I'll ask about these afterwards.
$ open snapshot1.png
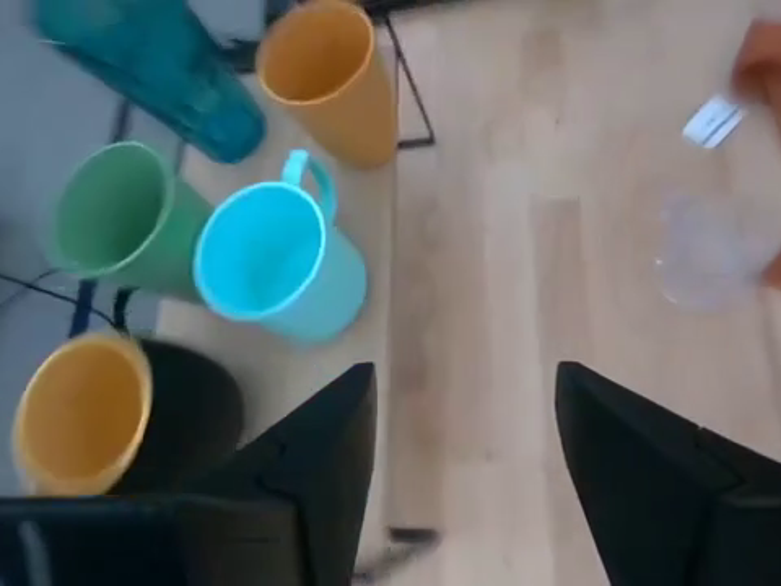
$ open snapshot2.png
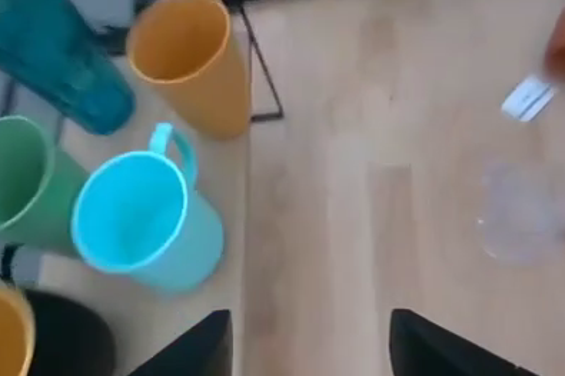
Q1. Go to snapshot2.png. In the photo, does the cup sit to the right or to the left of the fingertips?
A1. Left.

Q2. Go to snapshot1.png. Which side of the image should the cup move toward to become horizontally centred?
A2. Right.

